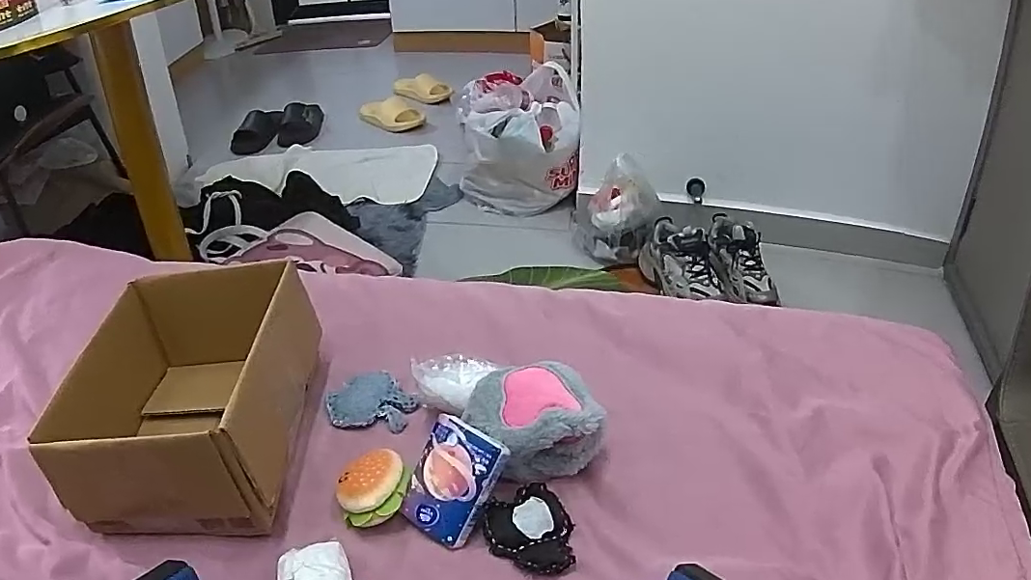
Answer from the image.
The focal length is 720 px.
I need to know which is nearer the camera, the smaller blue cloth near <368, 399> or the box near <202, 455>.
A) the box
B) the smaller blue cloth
A) the box
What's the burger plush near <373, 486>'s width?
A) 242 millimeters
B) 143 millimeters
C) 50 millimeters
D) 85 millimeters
C) 50 millimeters
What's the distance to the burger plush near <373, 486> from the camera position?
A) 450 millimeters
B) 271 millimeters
A) 450 millimeters
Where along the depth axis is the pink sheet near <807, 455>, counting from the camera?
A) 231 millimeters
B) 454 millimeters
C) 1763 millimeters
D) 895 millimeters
B) 454 millimeters
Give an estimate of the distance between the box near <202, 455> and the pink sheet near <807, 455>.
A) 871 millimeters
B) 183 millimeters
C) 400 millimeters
C) 400 millimeters
